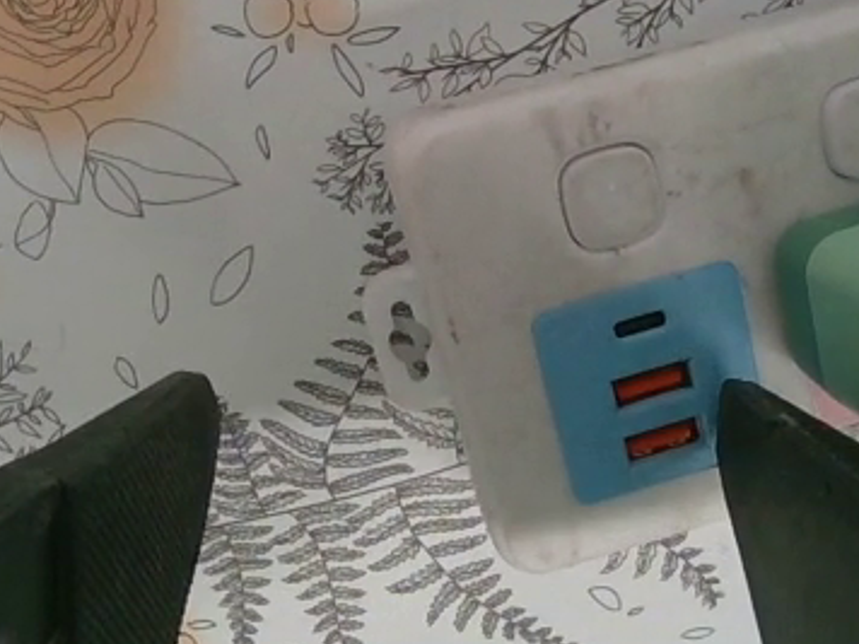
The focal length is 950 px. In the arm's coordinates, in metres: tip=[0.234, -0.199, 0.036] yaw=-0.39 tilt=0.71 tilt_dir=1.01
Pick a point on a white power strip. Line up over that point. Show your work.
White power strip: pixel (754, 131)
Going straight down, the gripper lands at: (461, 395)
Offset right in the image: about 0.045 m
Offset up in the image: about 0.041 m
Image right, in the arm's axes = (cos(yaw), sin(yaw)) = (cos(-0.39), sin(-0.39)) = (0.925, -0.380)
Image up, in the arm's axes = (-sin(yaw), cos(yaw)) = (0.380, 0.925)
Move = offset right * image right + offset up * image up = 0.045 * (0.925, -0.380) + 0.041 * (0.380, 0.925) = (0.057, 0.021) m
New position = tip + move = (0.234, -0.199) + (0.057, 0.021) = (0.291, -0.178) m
Distance to move = sqrt(0.057^2 + 0.021^2) = 0.061 m
Lined up before moving (within 0.02 m)? 0.061 >= 0.02, so no
